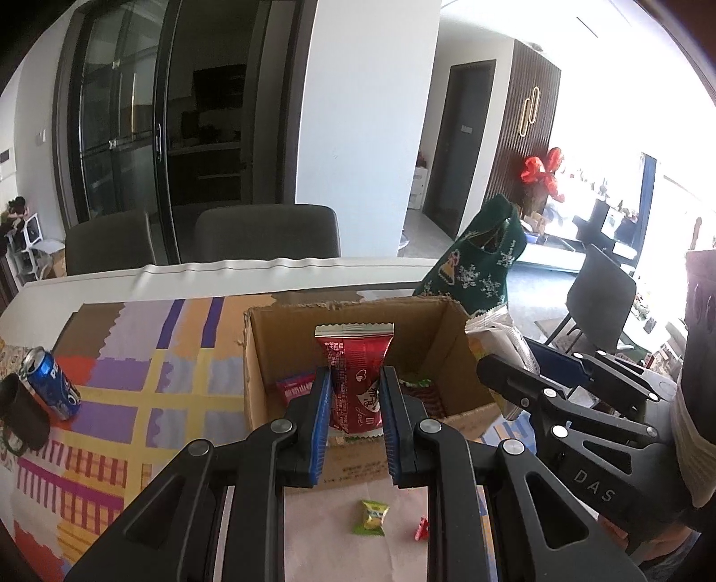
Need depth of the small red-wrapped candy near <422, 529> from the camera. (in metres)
0.21 m
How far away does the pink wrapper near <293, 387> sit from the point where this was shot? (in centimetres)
31 cm
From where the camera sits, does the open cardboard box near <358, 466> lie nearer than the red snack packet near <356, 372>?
no
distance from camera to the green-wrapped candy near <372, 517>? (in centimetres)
22 cm
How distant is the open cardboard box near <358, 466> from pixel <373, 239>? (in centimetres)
142 cm
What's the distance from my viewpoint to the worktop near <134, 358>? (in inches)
13 in
